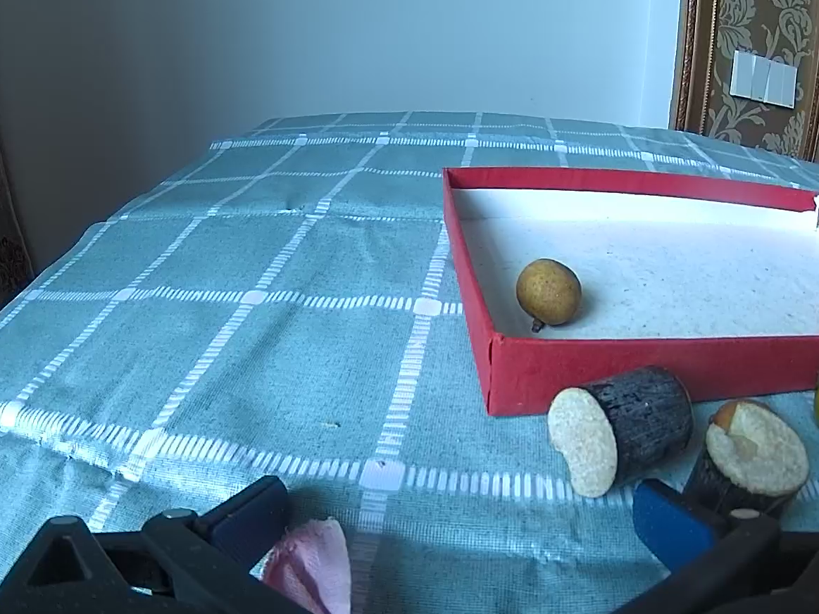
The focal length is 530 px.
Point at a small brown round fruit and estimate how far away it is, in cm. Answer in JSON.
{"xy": [548, 291], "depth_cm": 21.1}
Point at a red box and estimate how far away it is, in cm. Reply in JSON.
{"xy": [678, 257], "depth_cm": 28.5}
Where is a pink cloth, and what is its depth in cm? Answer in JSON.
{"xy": [306, 568], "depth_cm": 11.9}
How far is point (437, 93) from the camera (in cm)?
76.7
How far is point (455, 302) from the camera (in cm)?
24.6
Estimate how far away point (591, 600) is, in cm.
12.5
